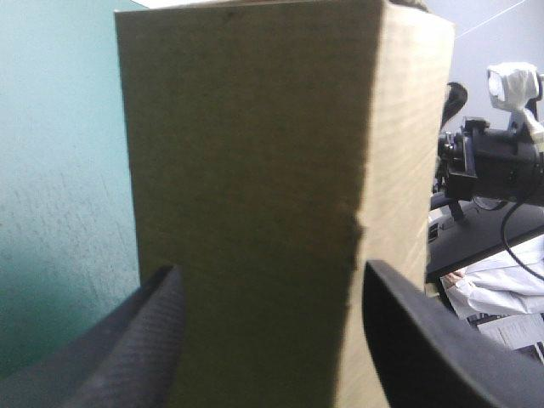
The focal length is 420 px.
From the lens, point column 151, row 207 is about 15.5 centimeters away.
Of the two, point column 523, row 49 and point column 36, row 306, the farther is point column 523, row 49.
The camera depth at point column 121, row 14 is 13.5 centimeters.
From the lens, point column 298, row 140 is about 11.9 centimeters away.
